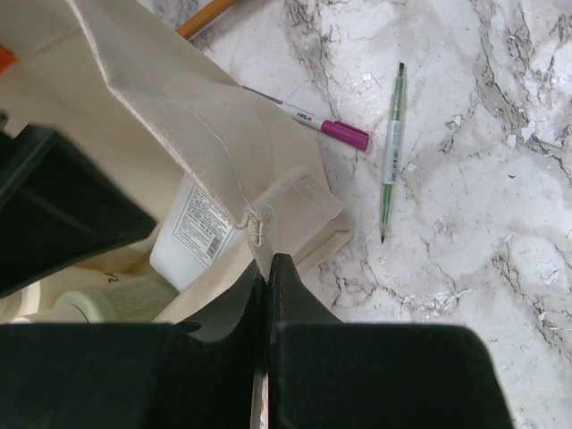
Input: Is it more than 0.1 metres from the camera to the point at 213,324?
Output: No.
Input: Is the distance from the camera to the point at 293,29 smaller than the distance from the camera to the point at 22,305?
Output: No.
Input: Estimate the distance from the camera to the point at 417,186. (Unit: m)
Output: Roughly 0.266 metres.
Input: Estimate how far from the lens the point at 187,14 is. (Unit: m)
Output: Roughly 0.368 metres.
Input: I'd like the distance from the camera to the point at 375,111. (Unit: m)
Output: Roughly 0.279 metres.
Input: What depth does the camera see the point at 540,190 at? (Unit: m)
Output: Roughly 0.231 metres.
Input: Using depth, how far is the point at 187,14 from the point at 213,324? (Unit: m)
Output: Roughly 0.389 metres.
